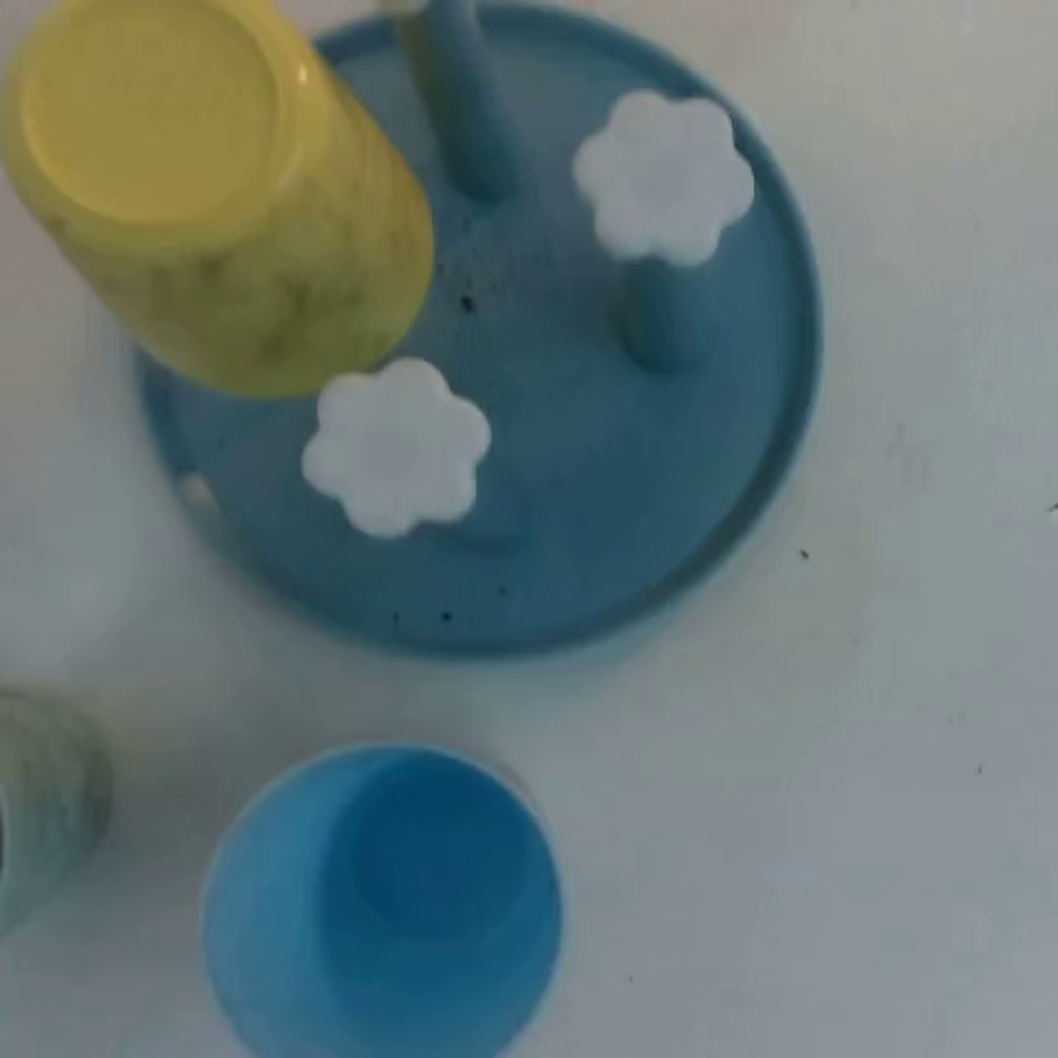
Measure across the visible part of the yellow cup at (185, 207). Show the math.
Real size ≈ 6.3 cm
Edges: (92, 288), (337, 79)
Size in pixels = sqrt((337 - 92)^2 + (288 - 79)^2) = 322 px
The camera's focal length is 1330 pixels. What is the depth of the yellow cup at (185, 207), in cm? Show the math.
Distance from the camera = focal length * real size / size in pixels = 1330 * 6.3 / 322 = 26.0 cm
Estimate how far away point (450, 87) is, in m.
0.320
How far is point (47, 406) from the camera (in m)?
0.394
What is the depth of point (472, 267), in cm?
40.4
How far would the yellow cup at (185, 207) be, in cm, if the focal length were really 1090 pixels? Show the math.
Distance from the camera = focal length * real size / size in pixels = 1090 * 6.3 / 322 = 21.3 cm
